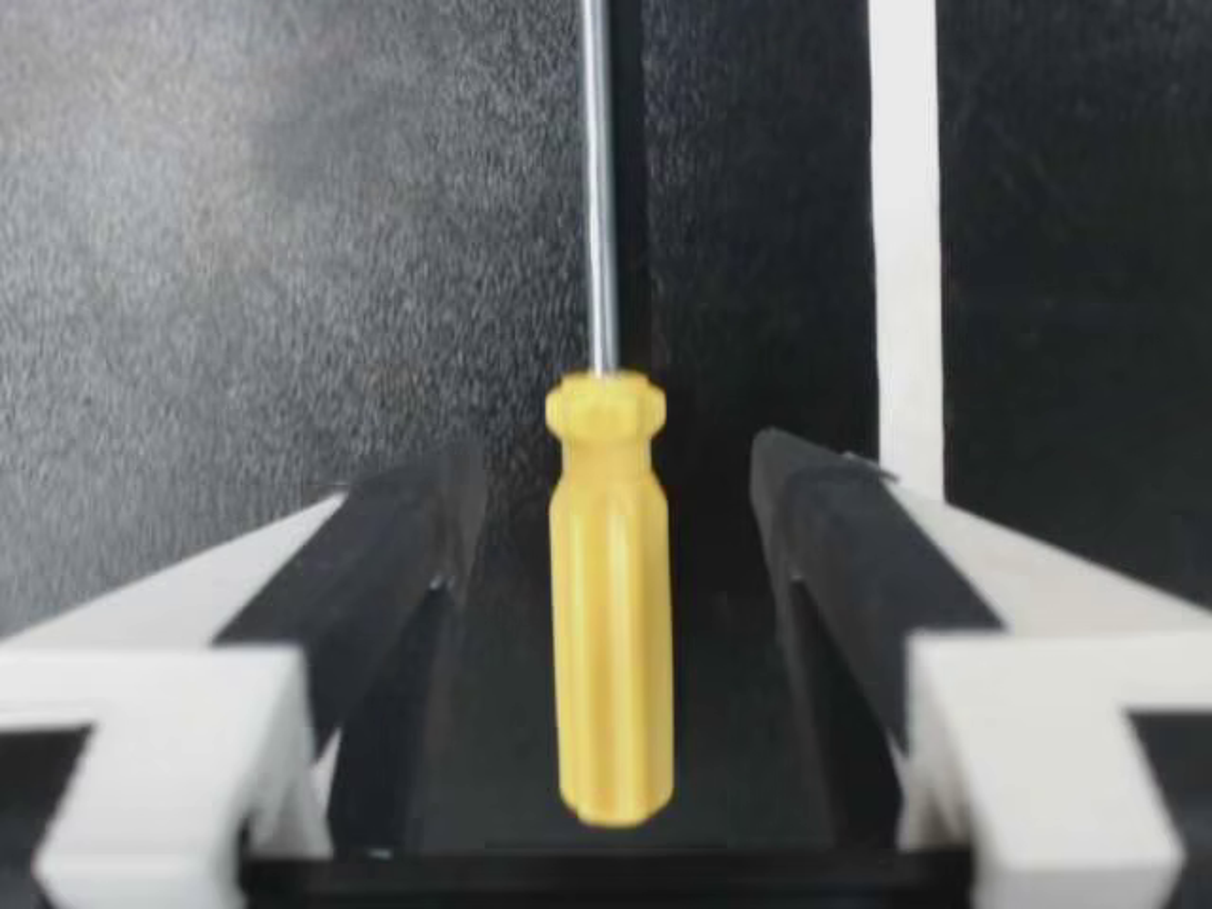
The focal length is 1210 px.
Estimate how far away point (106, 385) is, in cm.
18.8
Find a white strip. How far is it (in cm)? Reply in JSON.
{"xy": [904, 211], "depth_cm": 17.2}
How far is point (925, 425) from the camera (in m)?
0.177
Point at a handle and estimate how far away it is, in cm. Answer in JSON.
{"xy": [610, 605], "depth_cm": 16.9}
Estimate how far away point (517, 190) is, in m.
0.176
